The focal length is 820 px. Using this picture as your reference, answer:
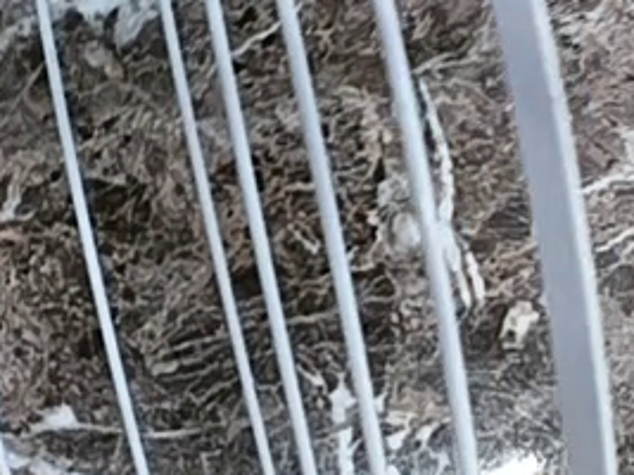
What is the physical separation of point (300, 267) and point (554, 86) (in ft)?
0.394

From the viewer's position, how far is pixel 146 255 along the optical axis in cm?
20.5

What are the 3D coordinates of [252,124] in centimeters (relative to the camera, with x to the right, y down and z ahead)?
(-1.7, -3.0, 21.7)

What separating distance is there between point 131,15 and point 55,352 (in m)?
0.089

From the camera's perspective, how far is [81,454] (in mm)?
198

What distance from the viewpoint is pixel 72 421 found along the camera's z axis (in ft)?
0.646

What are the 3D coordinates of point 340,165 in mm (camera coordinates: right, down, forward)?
(7, -20, 228)

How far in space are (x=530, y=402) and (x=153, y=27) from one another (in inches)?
6.53

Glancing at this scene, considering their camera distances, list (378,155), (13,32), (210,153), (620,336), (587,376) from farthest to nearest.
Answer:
(620,336) → (378,155) → (210,153) → (13,32) → (587,376)

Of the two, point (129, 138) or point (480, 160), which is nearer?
point (129, 138)

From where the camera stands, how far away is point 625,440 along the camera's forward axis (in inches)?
10.98

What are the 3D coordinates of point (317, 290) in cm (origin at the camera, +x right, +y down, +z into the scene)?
(0.0, 1.5, 22.5)

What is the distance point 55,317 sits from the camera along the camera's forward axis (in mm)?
195

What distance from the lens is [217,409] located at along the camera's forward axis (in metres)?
0.213

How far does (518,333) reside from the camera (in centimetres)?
25.6

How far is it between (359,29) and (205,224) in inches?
2.87

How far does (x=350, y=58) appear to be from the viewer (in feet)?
0.752

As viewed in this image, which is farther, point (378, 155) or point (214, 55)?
point (378, 155)

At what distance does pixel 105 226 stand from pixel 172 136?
0.029m

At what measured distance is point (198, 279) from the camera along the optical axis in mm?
211

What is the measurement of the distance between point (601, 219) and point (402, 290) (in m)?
0.084

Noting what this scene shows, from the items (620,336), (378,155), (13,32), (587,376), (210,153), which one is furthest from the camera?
(620,336)

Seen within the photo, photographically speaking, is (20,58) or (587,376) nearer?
(587,376)
